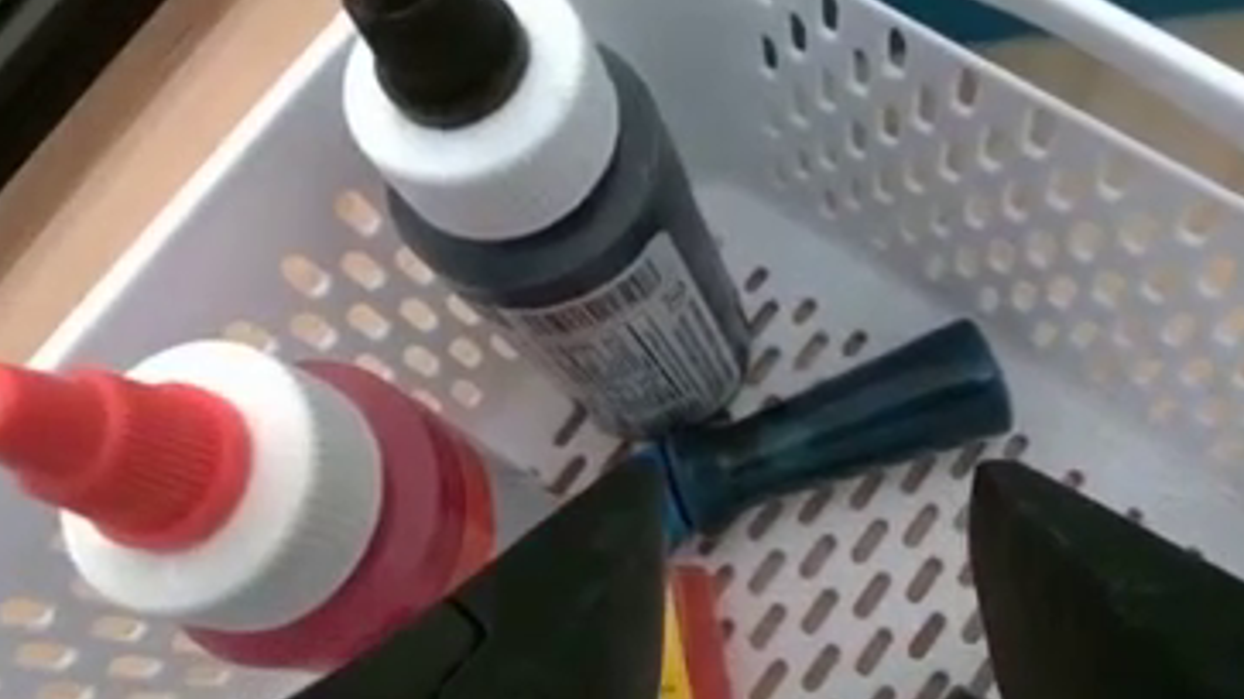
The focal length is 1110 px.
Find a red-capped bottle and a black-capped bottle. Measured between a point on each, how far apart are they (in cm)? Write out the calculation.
Red-capped bottle: at (279, 501), depth ≈ 10.4 cm
Black-capped bottle: at (505, 125), depth ≈ 11.4 cm
Gap in the image plane ≈ 4.2 cm
Depth gap = 11.4 − 10.4 = 1.0 cm
Straight-line distance = √(gap in the image plane² + depth gap²) = √(4.2² + 1.0²) = 4.3 cm
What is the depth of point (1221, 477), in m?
0.178
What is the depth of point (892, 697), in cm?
18.0
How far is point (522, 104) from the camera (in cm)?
11.4
